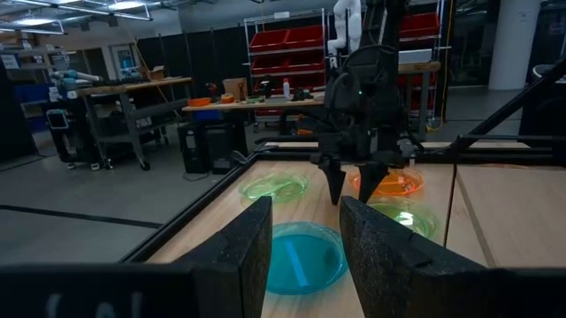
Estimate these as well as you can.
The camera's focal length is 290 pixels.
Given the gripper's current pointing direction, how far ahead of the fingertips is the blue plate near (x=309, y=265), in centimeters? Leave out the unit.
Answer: 22.7
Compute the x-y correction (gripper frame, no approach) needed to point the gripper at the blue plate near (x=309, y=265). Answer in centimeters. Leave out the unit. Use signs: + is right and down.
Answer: (2.4, 21.5)
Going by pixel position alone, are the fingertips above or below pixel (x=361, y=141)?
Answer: below
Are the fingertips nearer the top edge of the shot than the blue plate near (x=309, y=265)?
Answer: yes
